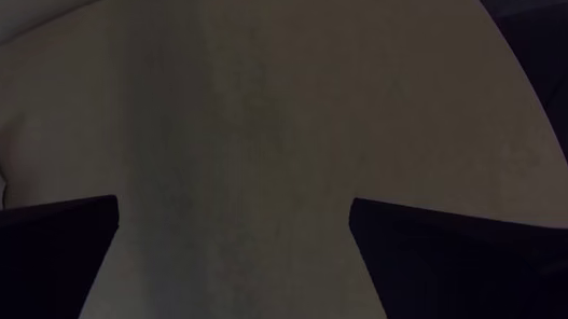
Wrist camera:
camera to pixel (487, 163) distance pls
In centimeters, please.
~29.2 cm.
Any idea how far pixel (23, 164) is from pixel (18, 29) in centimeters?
~24.5 cm.
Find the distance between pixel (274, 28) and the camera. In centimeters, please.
~36.2 cm.
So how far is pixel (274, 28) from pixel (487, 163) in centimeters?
~24.6 cm.
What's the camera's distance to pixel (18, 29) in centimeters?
~42.9 cm.
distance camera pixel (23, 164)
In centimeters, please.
~34.2 cm.
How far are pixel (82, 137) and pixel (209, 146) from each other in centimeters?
~14.3 cm.
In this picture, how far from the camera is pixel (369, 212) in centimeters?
~10.0 cm.
